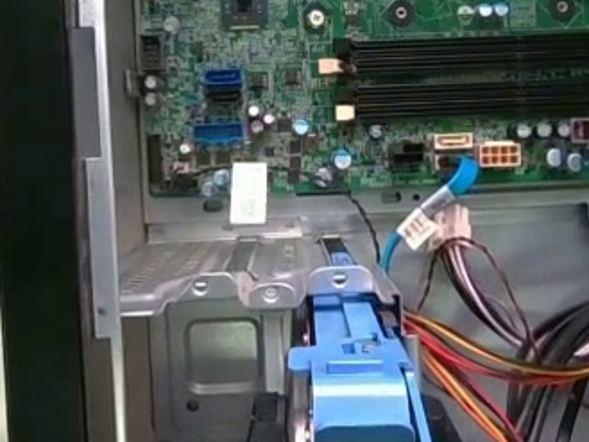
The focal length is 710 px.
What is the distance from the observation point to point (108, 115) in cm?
17.3

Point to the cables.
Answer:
(571, 340)

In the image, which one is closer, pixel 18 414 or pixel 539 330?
pixel 18 414

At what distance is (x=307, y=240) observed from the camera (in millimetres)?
297

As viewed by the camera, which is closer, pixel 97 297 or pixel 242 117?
pixel 97 297

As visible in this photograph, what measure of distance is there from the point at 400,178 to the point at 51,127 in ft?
0.63

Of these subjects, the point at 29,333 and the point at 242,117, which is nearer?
the point at 29,333

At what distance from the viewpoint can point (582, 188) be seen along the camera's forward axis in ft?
1.10

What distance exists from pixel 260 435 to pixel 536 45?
0.25 metres

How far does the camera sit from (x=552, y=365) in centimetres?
28.4

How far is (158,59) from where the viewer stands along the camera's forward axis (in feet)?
1.02

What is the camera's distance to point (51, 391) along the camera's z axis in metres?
0.17

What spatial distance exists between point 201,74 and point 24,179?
0.533 ft

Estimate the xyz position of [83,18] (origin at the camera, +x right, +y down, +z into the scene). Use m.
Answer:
(-0.051, -0.049, 0.168)

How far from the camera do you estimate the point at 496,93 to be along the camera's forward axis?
12.46 inches

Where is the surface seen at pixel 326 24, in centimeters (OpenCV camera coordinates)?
(1.5, -9.0, 31.7)

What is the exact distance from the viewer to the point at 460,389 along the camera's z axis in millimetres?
285
